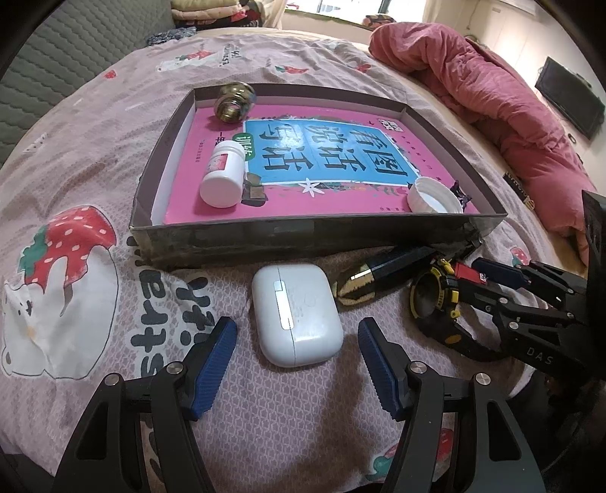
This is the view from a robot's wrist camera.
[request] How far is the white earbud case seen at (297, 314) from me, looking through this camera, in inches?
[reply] 4 in
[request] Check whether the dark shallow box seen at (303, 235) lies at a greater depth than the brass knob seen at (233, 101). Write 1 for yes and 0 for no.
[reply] 0
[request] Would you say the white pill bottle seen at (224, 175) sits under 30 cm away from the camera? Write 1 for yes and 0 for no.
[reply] 1
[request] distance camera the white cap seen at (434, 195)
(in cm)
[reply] 18 cm
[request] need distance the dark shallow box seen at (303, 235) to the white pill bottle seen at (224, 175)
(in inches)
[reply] 2 in
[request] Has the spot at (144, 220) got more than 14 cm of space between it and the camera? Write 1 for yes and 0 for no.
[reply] 0
